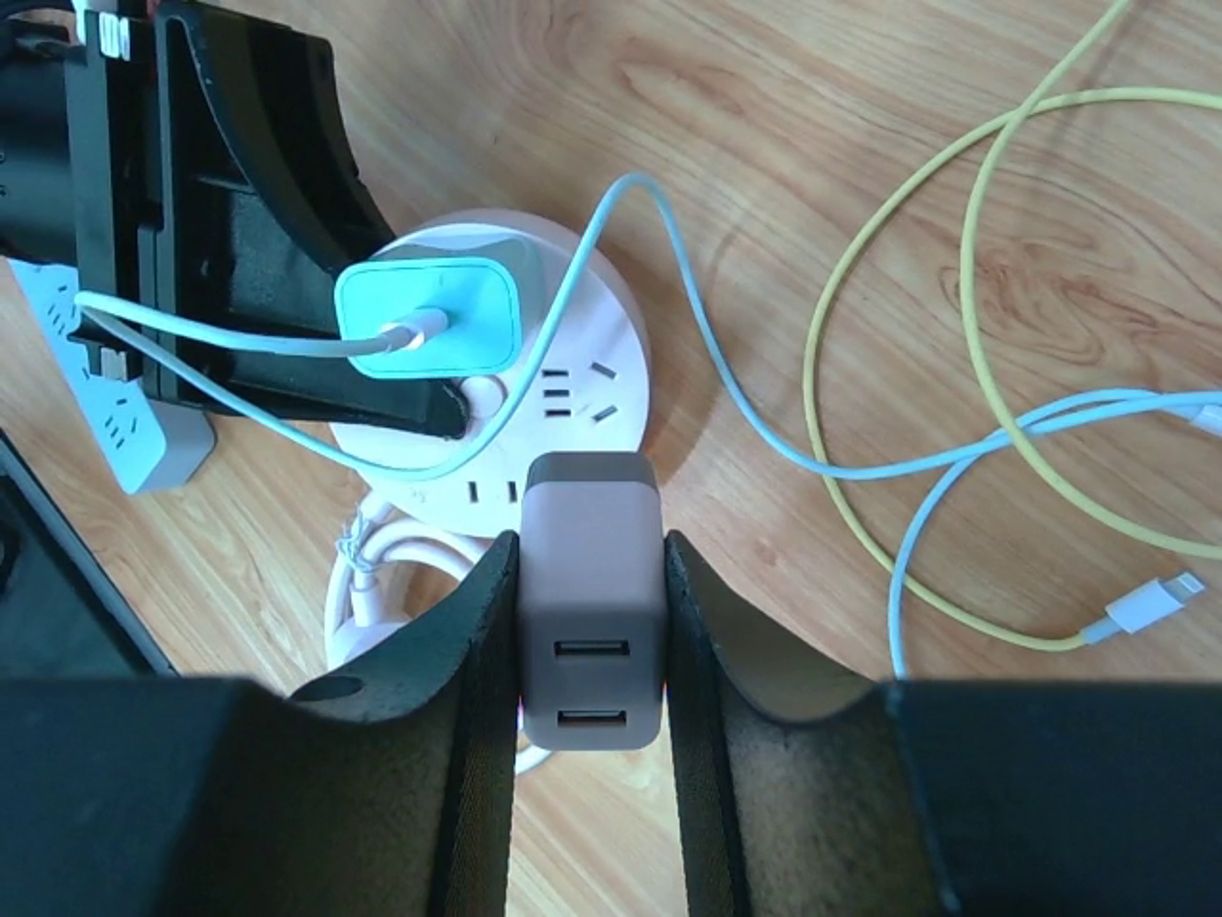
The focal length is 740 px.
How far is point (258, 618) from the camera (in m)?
0.348
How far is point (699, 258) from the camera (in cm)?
23.8
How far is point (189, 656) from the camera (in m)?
0.375
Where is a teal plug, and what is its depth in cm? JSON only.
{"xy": [485, 291], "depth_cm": 16.5}
